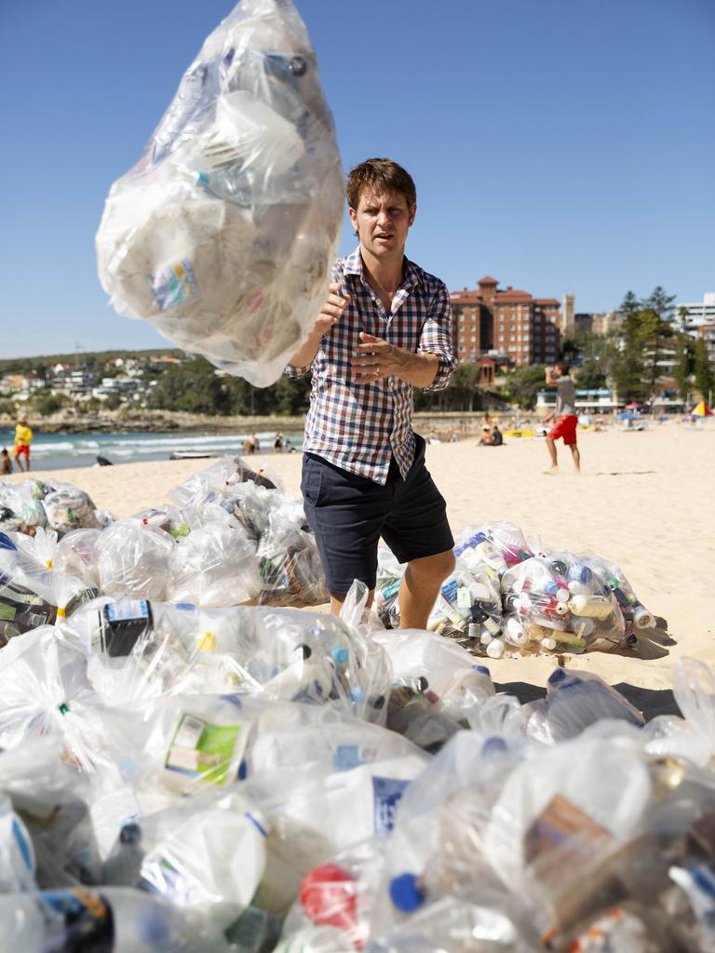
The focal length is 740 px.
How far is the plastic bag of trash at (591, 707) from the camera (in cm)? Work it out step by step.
Opposite edges: (526, 732), (640, 712)
True size: about 29.7 cm
Apparent size = sqrt((640 - 526)^2 + (732 - 712)^2) = 116 px
Distance = focal length * true size / apparent size = 740 * 29.7 / 116 = 189.5 cm
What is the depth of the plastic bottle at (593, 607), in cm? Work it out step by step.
Opposite edges: (568, 603), (613, 609)
True size: about 20.4 cm
Apparent size = sqrt((613 - 568)^2 + (609 - 603)^2) = 45 px
Distance = focal length * true size / apparent size = 740 * 20.4 / 45 = 335.5 cm
